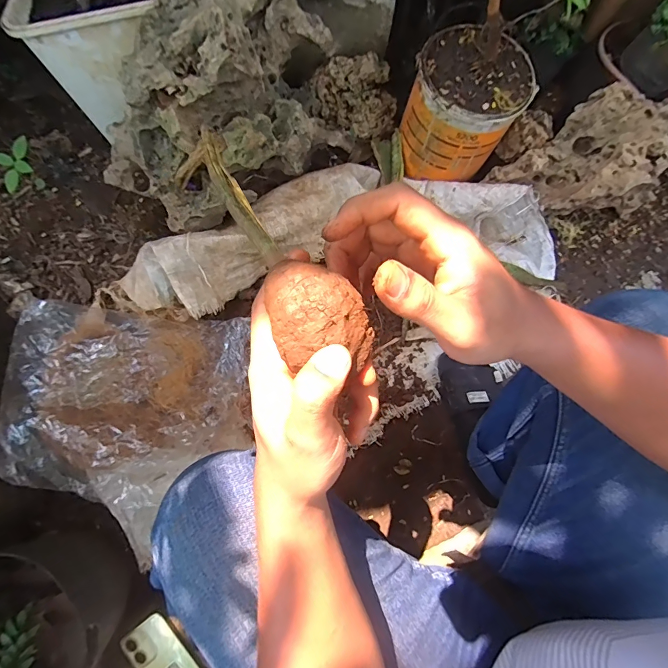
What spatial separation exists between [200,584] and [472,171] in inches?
28.86

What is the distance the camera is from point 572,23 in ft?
2.212

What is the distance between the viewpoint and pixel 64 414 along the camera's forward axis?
583 mm

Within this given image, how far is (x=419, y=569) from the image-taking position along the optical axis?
1.371 ft

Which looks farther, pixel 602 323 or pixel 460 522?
pixel 460 522

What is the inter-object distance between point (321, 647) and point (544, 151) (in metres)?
0.775

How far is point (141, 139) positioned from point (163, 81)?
0.103 meters

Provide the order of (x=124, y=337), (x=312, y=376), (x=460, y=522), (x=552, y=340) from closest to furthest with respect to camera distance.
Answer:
(x=312, y=376)
(x=552, y=340)
(x=124, y=337)
(x=460, y=522)

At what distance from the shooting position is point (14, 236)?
75.3cm

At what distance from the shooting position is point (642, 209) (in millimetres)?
821

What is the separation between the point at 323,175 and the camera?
67.4 centimetres

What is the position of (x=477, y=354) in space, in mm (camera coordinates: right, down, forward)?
(78, 11, 211)

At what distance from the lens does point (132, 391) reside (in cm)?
63.5

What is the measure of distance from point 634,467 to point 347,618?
27.8cm

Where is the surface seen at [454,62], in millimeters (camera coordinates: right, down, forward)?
(187, -423, 604)

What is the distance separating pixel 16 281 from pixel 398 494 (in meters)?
0.824

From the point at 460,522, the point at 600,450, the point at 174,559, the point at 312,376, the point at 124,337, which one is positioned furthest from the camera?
the point at 460,522

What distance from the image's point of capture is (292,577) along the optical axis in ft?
0.763

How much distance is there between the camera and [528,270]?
77.8 cm

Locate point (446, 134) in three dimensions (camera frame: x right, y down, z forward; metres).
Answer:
(0.181, -0.321, 0.625)

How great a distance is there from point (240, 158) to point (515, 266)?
0.550 metres

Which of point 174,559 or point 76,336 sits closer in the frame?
point 174,559

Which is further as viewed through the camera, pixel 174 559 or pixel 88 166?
pixel 88 166
